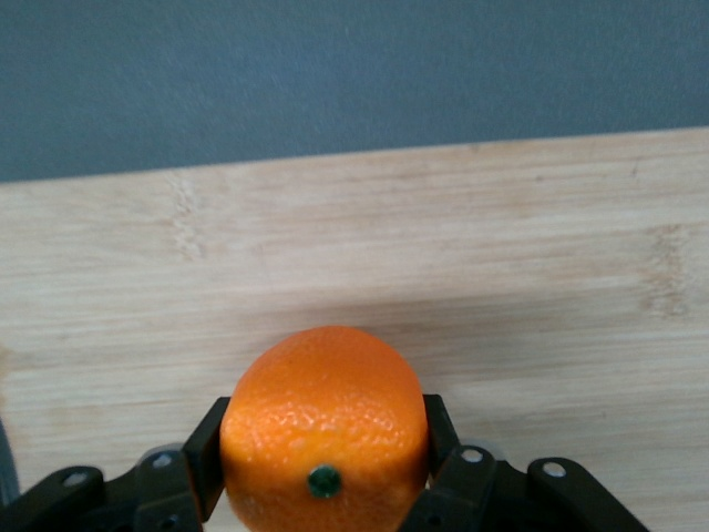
Depth-wise, which is further back, the orange near [325, 411] or the spot at [181, 266]? Return JSON.
Answer: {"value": "spot at [181, 266]"}
The spot at [523, 109] or the spot at [263, 399]: which one is nearer the camera? Return JSON.
Answer: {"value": "spot at [263, 399]"}
Find the distance between the spot at [401, 134] and the camera. Report lengths in m. Return JSON.
Answer: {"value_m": 0.171}
From this vantage point, how far off is the spot at [357, 407]? Report lengths in m. Return JSON.
Answer: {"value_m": 0.118}
is the camera less than 0.12 metres away from the spot at [355, 274]
Return JSON.
Answer: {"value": false}
Determine the distance from the orange near [325, 411] to the spot at [357, 407]. Report lengths in m. Return JSON.
Answer: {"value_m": 0.009}
Range to the spot at [18, 513]? Report lengths in m. Return JSON.
Answer: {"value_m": 0.092}
